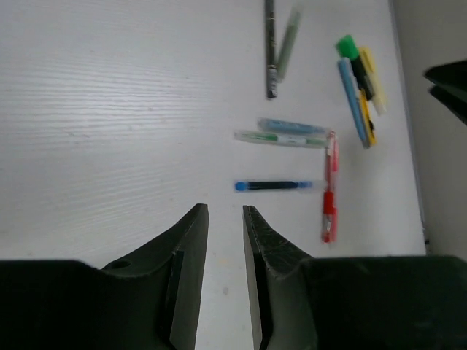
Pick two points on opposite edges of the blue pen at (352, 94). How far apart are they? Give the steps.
Actual size ≈ 14.0 cm
Endpoints: (342, 58), (368, 146)
Size in pixels = √((368 - 342)² + (146 - 58)²) = 92 px
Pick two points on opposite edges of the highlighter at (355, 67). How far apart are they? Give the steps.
Actual size ≈ 10.5 cm
Endpoints: (342, 38), (370, 100)
Size in pixels = √((370 - 342)² + (100 - 38)²) = 68 px
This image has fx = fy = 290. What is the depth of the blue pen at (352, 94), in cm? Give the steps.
Distance from the camera = focal length · actual size / size in pixels = 290 · 14.0 / 92 = 44.1 cm
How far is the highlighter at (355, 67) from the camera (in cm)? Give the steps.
Distance from the camera = focal length · actual size / size in pixels = 290 · 10.5 / 68 = 44.8 cm
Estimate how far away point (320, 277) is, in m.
0.033
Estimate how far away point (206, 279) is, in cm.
26.5
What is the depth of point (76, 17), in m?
0.213
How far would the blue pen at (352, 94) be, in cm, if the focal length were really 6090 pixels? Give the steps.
Distance from the camera = focal length · actual size / size in pixels = 6090 · 14.0 / 92 = 926.7 cm
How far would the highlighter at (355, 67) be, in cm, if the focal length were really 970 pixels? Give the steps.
Distance from the camera = focal length · actual size / size in pixels = 970 · 10.5 / 68 = 149.8 cm
